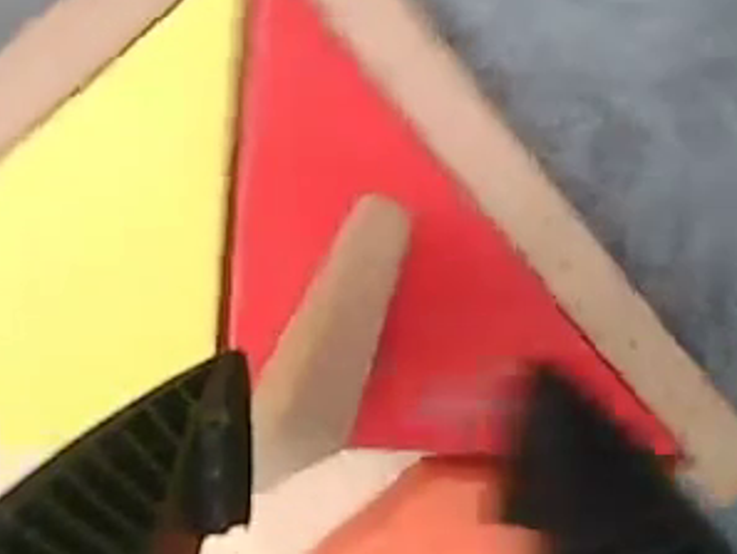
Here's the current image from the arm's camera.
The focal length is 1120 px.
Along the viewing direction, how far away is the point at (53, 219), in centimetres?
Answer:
15 centimetres
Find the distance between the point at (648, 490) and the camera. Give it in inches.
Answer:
4 inches
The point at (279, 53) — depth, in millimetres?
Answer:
149 millimetres
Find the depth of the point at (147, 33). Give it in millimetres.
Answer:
146 millimetres
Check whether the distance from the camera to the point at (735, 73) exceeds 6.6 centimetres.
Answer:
Yes
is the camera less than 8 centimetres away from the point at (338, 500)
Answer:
No
